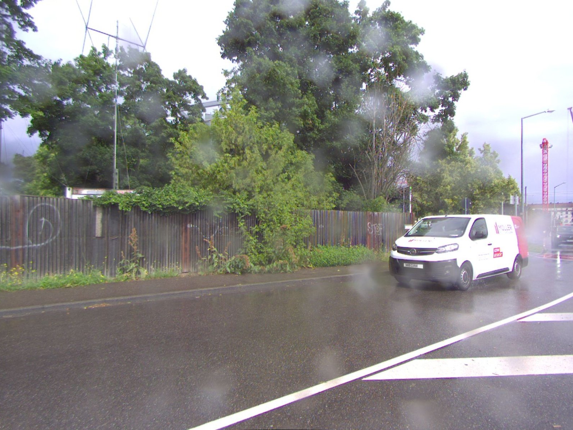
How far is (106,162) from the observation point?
23.5 m

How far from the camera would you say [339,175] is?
1844cm

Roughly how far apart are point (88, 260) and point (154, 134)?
18820mm

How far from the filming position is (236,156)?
564 inches

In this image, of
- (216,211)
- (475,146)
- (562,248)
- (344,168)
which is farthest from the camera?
(475,146)

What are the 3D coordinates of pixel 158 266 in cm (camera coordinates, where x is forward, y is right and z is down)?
(996, -361, 141)

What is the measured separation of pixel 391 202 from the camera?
1691cm

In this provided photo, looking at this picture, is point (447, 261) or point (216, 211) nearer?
point (447, 261)

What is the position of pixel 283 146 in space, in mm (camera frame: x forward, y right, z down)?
(14135, -127, -2636)

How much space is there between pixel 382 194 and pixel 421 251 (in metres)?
8.27

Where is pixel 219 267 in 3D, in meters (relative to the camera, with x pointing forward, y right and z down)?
(10.92, -2.07, 1.58)

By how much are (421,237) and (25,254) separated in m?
9.96

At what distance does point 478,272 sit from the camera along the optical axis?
911cm

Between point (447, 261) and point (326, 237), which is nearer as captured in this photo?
point (447, 261)

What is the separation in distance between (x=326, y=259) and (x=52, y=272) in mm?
8270

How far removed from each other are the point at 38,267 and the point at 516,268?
13239 mm

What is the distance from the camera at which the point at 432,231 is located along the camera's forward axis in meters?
9.21

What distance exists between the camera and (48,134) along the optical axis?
25223mm

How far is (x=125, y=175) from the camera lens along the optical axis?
24.7 metres

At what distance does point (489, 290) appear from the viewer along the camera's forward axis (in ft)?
30.0

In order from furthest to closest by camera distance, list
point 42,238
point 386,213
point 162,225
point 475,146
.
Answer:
point 475,146 → point 386,213 → point 162,225 → point 42,238

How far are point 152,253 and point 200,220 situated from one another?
1717 millimetres

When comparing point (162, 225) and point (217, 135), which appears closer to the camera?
point (162, 225)
